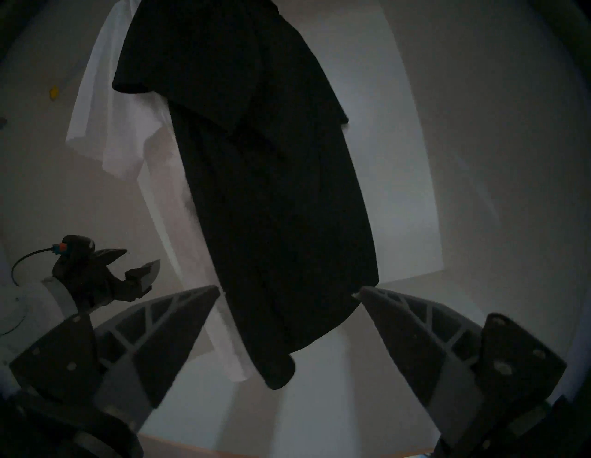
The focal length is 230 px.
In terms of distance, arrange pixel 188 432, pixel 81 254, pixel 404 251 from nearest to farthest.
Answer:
pixel 81 254 < pixel 188 432 < pixel 404 251

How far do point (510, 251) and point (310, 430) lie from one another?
51.1cm

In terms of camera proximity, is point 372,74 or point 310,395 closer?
point 310,395

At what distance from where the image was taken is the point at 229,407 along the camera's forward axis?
0.463 metres

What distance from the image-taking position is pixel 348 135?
62.8 centimetres

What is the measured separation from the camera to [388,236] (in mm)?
695

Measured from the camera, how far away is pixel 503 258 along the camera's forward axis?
393 millimetres

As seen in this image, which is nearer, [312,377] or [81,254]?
[81,254]

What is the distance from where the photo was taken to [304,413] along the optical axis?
40.5 cm

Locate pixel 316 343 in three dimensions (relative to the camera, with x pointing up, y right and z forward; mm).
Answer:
(-316, 67, 591)

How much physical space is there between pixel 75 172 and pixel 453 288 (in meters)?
1.187

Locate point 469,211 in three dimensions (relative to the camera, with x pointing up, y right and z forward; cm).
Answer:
(3.9, 43.4, 50.0)

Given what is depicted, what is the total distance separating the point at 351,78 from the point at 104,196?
84.4 cm

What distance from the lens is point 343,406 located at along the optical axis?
39.7 cm

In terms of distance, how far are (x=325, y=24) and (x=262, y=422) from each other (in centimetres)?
98.6

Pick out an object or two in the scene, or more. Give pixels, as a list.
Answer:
- black hem (278,368)

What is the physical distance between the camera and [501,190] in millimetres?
358

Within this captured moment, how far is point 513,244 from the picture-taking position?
13.84 inches
